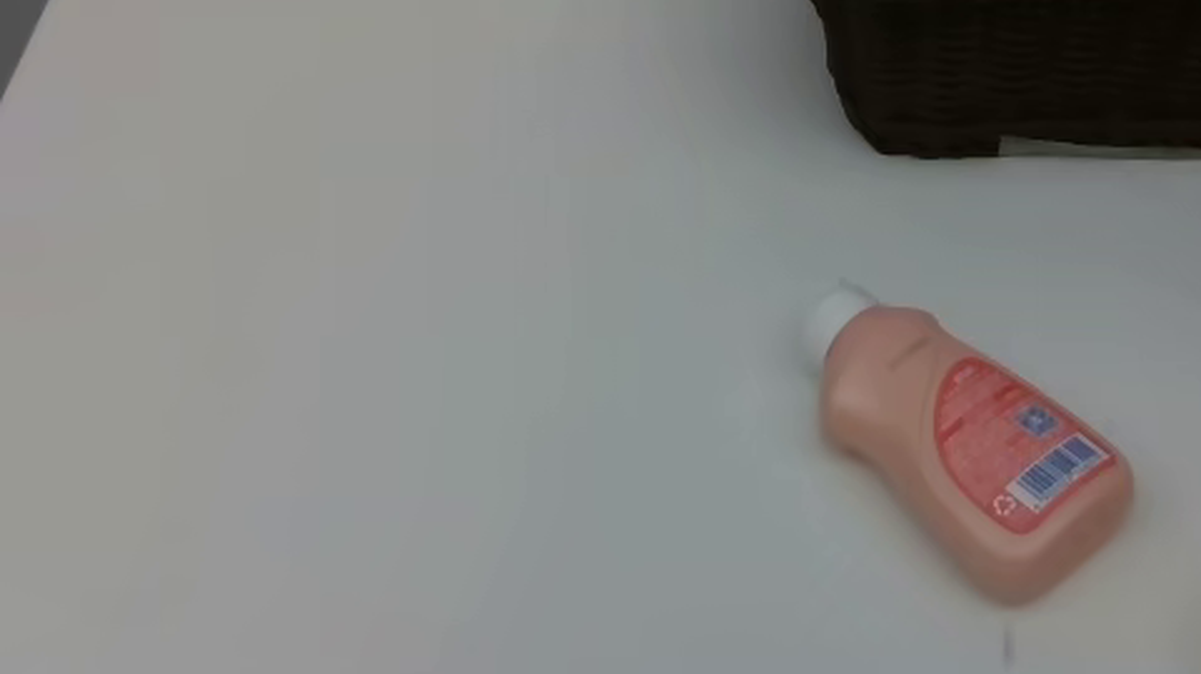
Q1. Find the distance between the pink bottle and the camera. (in cm)
A1. 41.1

Q2. the pink bottle, width
(in cm)
A2. 4.7

